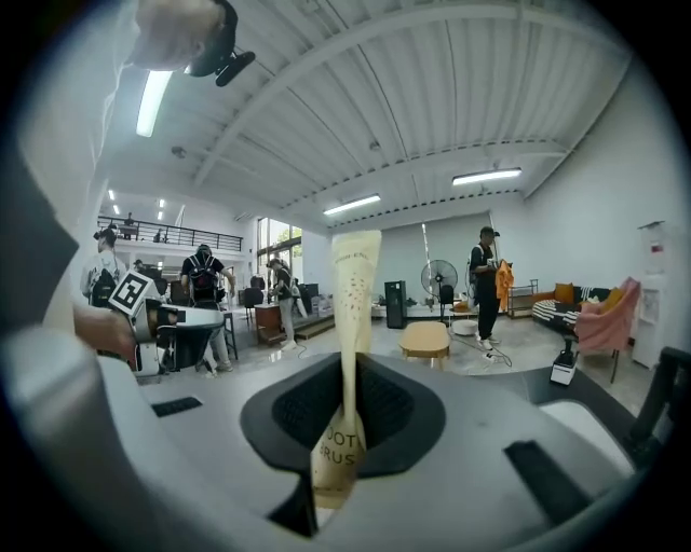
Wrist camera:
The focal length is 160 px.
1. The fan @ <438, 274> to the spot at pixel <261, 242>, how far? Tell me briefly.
The straight-line distance between the fan @ <438, 274> and the spot at pixel <261, 242> is 7.18 m.
